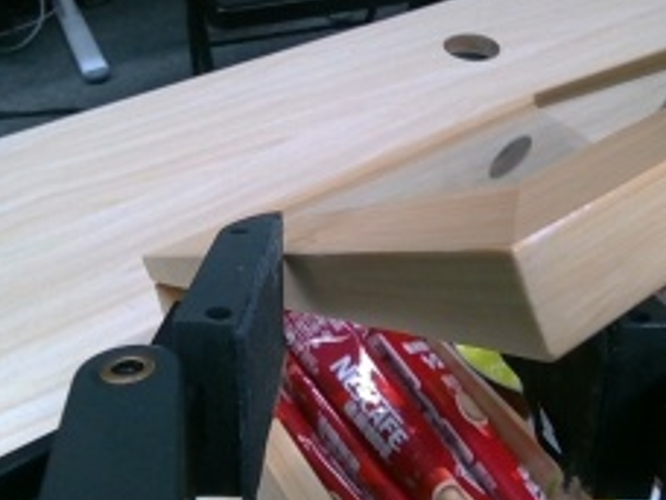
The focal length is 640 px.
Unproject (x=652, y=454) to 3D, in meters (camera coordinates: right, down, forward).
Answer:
(0.039, 0.025, 0.077)

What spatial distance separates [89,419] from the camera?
0.208 feet

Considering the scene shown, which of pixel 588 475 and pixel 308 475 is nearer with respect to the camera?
pixel 588 475

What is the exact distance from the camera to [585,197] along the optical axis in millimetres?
73

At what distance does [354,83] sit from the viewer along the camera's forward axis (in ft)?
1.687

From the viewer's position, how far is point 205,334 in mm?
75

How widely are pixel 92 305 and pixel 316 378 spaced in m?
0.175

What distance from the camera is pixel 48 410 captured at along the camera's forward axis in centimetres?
30.5

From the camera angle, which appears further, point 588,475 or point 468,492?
point 468,492

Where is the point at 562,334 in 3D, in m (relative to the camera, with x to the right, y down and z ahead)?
(0.025, 0.009, 0.069)

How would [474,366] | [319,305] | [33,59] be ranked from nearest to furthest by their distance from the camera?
1. [319,305]
2. [474,366]
3. [33,59]

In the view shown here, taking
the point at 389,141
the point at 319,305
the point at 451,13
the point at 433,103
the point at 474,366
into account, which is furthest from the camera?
the point at 451,13

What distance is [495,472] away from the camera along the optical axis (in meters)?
0.210

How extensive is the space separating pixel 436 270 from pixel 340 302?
3.3 cm

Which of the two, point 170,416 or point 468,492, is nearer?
point 170,416

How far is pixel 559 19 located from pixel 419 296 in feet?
1.953

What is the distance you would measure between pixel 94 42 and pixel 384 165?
1.751m

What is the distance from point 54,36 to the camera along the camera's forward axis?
1904 mm

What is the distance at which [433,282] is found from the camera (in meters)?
0.081

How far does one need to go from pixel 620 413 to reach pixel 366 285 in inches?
1.51

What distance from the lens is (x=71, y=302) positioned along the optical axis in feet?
1.155

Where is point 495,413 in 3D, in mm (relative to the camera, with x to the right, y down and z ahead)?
(57, 57, 222)
